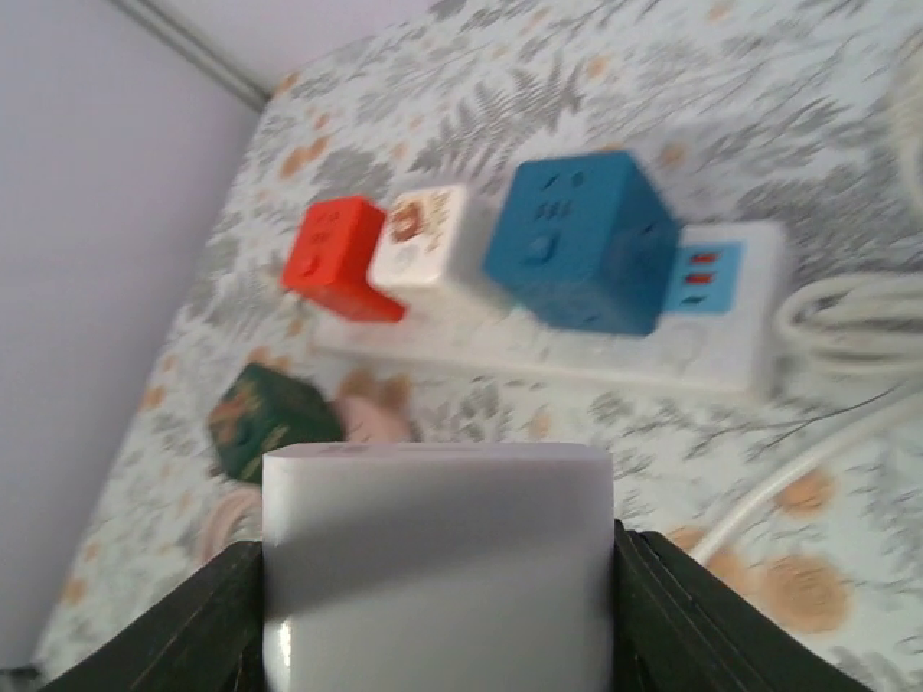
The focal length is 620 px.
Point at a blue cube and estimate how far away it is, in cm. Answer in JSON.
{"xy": [579, 238], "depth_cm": 24.7}
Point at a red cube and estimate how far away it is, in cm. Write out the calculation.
Position in the image: (333, 260)
Opposite edges: (323, 202), (348, 320)
Span in pixels = sqrt((348 - 323)^2 + (320 - 202)^2) = 121 px
Physical span ≈ 7.6 cm
Depth = focal length * physical span / span in pixels = 620 * 7.6 / 121 = 38.9 cm
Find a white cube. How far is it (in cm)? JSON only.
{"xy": [434, 245], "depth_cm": 30.5}
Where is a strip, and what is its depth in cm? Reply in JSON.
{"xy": [629, 361], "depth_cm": 27.9}
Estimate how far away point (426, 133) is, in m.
0.513
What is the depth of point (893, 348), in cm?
22.0
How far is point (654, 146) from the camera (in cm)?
35.5
